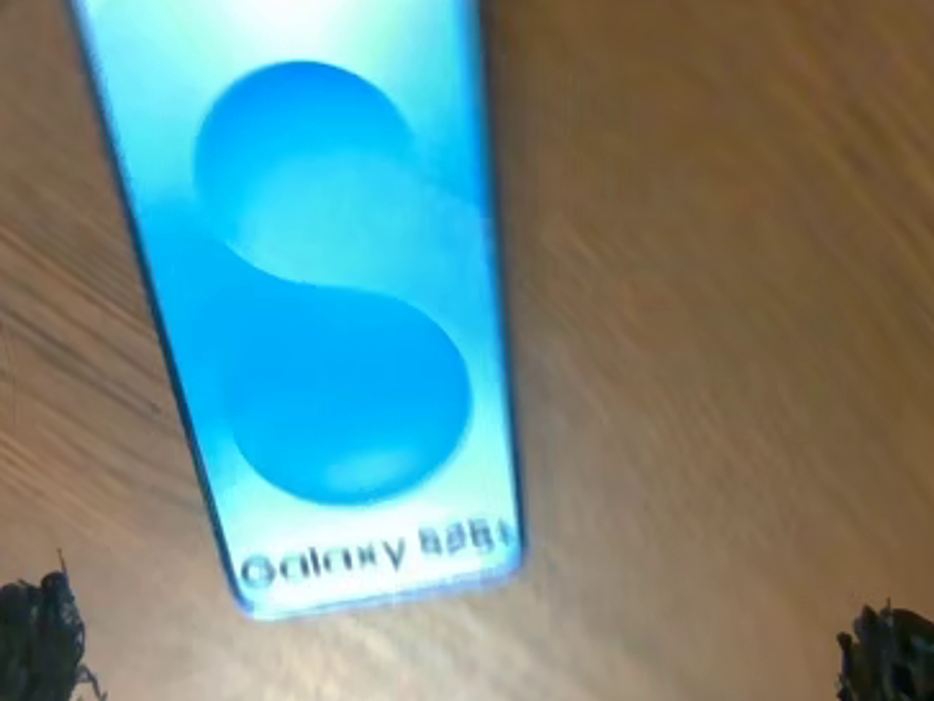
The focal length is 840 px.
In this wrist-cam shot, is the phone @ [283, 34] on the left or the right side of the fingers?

The answer is left.

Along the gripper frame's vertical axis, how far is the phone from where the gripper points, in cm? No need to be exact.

The phone is 6 centimeters up.

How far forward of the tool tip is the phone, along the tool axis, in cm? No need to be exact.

It's 9 centimeters.

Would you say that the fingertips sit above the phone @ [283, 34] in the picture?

No.

